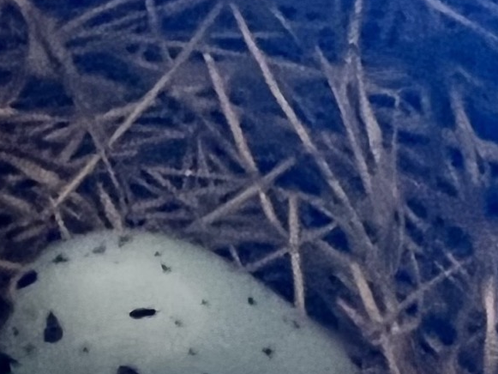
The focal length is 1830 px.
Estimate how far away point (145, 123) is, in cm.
13.5
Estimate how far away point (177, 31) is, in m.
0.14
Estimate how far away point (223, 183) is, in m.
0.13
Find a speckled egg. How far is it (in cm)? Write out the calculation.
Position in the image: (164, 345)
Edge pixels: (6, 327), (357, 373)
Apparent size = sqrt((357 - 6)^2 + (373 - 327)^2) = 354 px
Physical size ≈ 2.4 cm
Depth = focal length * physical size / apparent size = 1830 * 2.4 / 354 = 12.4 cm
